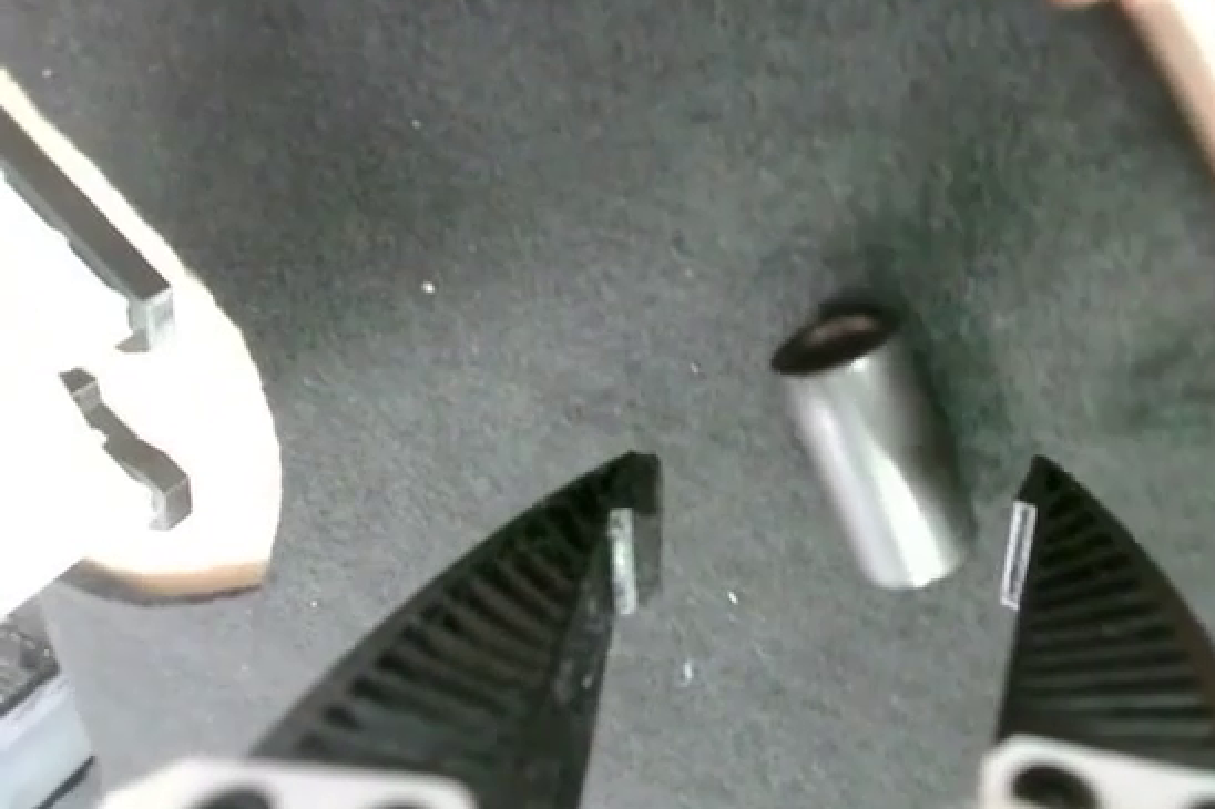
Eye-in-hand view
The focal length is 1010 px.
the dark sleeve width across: 0.9 inches
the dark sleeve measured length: 1.9 inches
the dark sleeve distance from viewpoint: 6.0 inches
